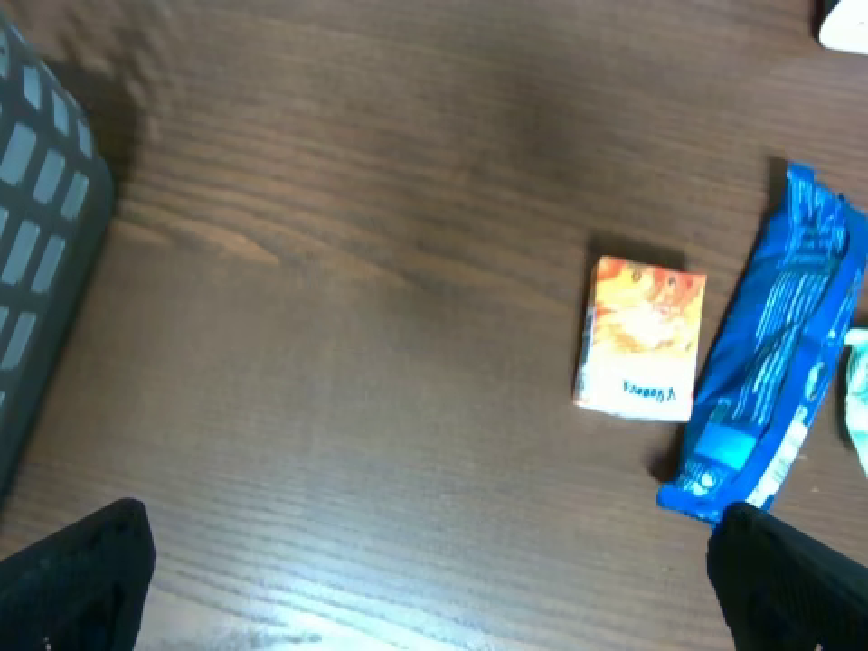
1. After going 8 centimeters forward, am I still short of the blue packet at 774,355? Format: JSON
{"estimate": true}
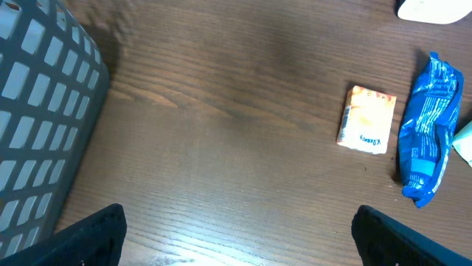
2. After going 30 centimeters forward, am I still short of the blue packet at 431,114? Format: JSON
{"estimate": false}
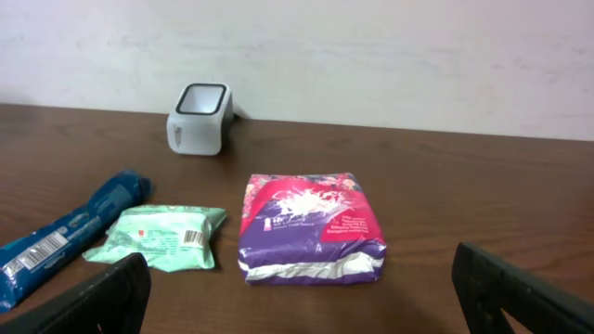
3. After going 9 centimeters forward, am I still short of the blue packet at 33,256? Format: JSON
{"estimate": true}
